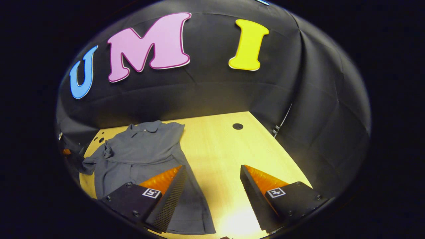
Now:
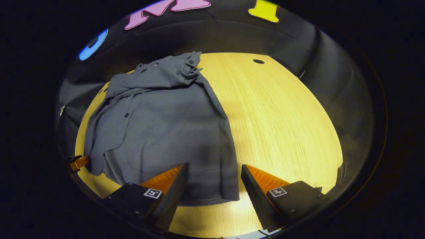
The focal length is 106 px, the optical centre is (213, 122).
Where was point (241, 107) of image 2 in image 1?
[217, 188]
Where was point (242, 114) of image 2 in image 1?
[217, 193]
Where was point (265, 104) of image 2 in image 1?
[237, 182]
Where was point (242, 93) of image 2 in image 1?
[219, 174]
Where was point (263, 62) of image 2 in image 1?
[242, 125]
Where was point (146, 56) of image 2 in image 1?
[135, 117]
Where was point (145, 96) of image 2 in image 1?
[142, 171]
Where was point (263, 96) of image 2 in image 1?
[236, 174]
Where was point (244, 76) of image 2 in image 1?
[222, 153]
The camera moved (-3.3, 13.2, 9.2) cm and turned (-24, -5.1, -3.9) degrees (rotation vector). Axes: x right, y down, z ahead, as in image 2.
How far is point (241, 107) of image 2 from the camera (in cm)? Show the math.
Same point in image 1: (217, 188)
Lens distortion: too large to triangulate
Depth ≈ 22.0 cm
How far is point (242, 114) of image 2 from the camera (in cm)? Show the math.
Same point in image 1: (217, 193)
Lens distortion: too large to triangulate
Depth ≈ 20.9 cm
